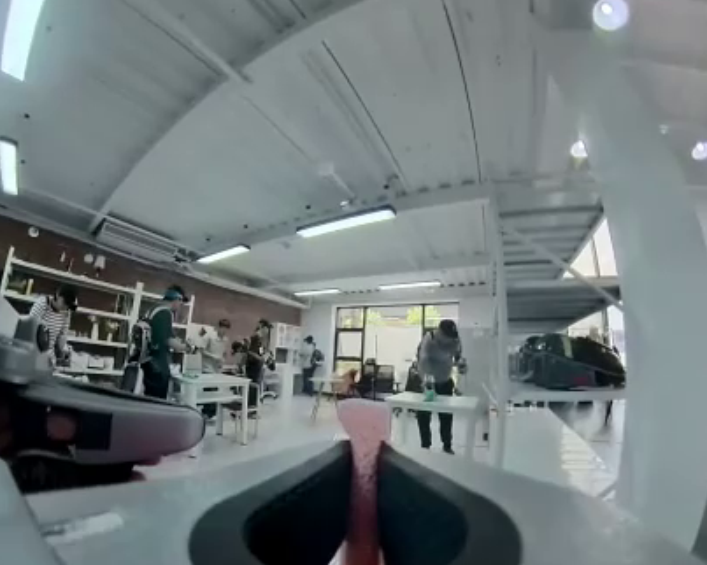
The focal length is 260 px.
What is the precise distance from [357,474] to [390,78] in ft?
7.00

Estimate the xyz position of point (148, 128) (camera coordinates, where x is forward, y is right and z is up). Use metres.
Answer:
(1.874, -1.813, 1.393)

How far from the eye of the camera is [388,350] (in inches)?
192.69

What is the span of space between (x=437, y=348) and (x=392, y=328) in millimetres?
2366

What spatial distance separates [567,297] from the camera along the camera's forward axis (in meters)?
1.05

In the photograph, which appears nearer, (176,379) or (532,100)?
(532,100)

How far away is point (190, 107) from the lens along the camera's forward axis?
65.13 inches

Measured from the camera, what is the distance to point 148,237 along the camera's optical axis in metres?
3.70

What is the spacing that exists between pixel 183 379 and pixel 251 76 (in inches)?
110.16

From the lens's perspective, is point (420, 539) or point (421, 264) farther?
point (421, 264)

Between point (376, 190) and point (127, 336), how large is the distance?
4.24 m

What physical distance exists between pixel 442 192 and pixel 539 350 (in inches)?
85.22

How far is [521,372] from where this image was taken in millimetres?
1201

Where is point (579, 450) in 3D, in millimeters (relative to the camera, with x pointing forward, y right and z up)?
(1020, 1289, -928)

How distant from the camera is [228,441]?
2.71 m

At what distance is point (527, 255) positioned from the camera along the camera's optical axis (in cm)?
161.6

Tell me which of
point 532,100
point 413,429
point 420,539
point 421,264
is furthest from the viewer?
point 421,264

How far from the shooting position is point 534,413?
196.4 cm

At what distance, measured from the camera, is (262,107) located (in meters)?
1.86

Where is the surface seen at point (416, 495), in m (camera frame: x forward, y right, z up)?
(0.065, 0.019, -0.065)

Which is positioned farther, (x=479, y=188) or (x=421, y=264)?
(x=421, y=264)

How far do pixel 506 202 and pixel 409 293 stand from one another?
3.99 m

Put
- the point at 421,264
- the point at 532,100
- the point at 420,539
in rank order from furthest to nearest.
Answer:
the point at 421,264 > the point at 532,100 > the point at 420,539
